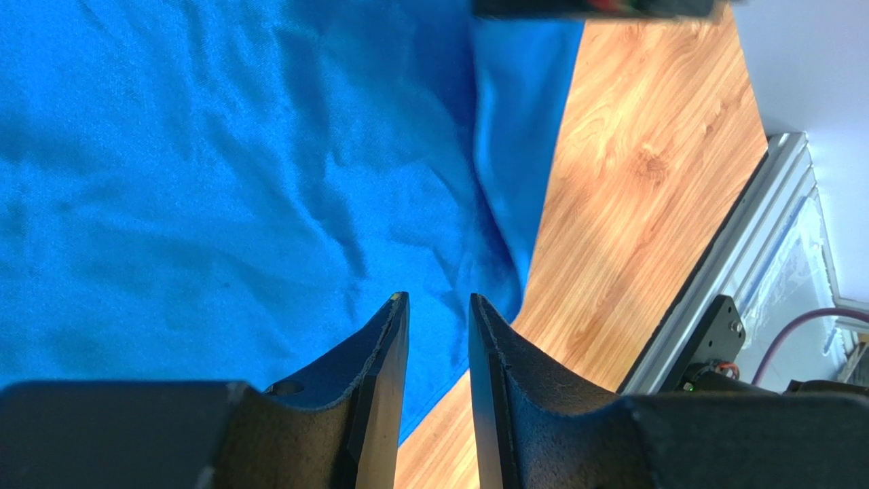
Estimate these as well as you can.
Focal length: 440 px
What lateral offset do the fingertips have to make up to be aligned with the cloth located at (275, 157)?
left 7.0 centimeters

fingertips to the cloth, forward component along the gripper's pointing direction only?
6.7 centimeters

